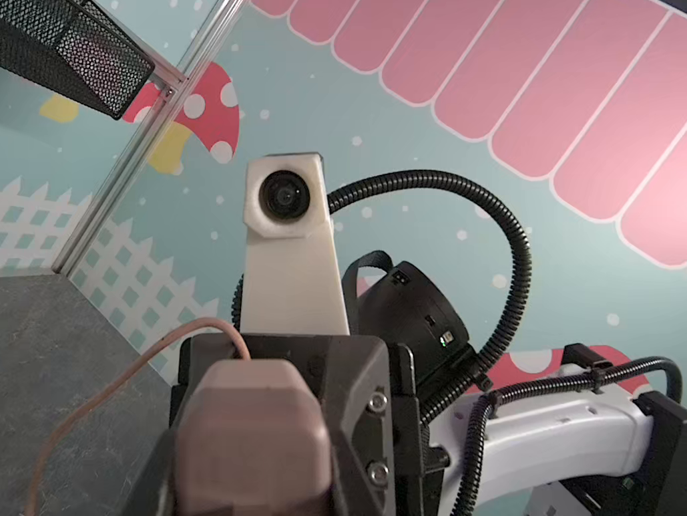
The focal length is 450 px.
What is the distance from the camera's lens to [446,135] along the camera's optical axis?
782mm

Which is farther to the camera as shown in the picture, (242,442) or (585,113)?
(585,113)

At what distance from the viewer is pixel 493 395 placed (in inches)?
14.87

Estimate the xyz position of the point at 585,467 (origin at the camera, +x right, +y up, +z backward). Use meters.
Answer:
(0.170, -0.141, -0.396)

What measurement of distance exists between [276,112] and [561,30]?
0.474m

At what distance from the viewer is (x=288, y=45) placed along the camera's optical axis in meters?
0.810

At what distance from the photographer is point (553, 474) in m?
0.384

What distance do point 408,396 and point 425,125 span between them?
2.142 feet

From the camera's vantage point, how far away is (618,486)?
420mm

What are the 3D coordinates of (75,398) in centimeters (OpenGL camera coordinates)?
(-37.3, -18.2, -58.1)

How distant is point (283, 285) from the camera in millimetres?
185

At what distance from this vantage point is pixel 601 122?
76.0 cm

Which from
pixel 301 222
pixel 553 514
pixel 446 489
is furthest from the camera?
pixel 553 514

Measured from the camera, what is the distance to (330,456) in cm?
8.2

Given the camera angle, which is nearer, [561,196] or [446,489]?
[446,489]

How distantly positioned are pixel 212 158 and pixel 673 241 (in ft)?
2.401

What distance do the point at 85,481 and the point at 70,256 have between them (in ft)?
1.588

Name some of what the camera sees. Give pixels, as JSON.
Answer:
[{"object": "limp cable", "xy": [31, 500]}]
